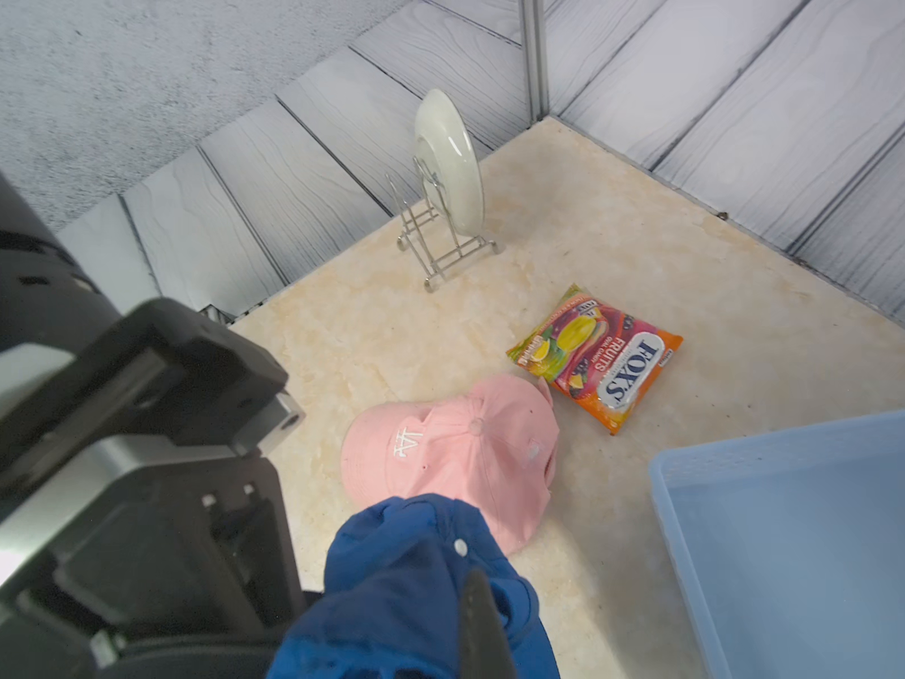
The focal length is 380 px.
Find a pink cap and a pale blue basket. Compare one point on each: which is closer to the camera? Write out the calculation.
Pink cap: at (449, 447), depth: about 36.8 cm
Pale blue basket: at (831, 529), depth: about 32.2 cm
Depths: 32.2 < 36.8
Answer: pale blue basket
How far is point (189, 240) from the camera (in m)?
0.605
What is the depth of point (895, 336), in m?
0.380
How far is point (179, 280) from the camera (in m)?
0.630
